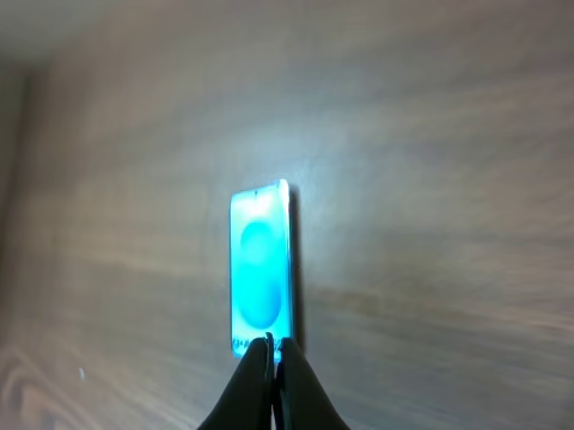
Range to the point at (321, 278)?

30.3 cm

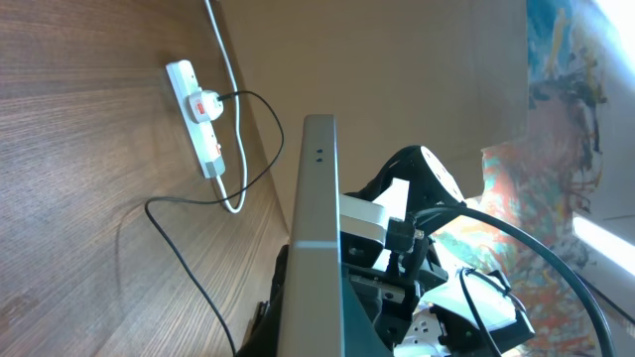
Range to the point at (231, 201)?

66.2 cm

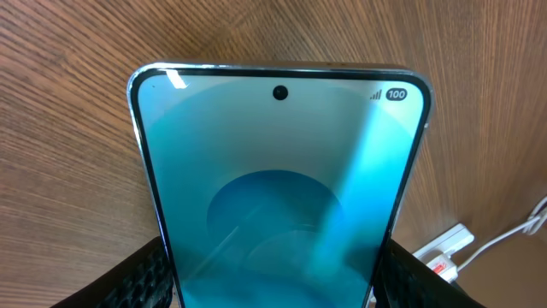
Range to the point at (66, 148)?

12.8 cm

